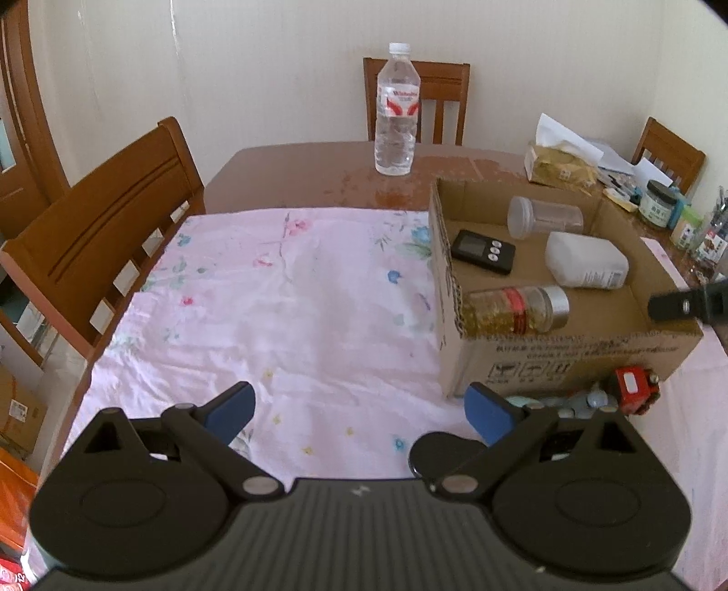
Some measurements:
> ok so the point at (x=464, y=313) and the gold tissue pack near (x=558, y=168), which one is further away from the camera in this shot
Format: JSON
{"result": "gold tissue pack near (x=558, y=168)"}
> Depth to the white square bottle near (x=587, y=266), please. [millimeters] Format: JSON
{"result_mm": 286}
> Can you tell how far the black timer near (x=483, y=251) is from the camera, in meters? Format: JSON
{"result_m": 0.343}
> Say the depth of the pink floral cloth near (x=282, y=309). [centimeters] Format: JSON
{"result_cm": 31.5}
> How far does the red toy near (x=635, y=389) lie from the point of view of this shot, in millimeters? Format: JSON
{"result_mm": 193}
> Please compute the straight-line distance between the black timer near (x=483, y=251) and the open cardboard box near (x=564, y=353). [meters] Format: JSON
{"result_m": 0.167}
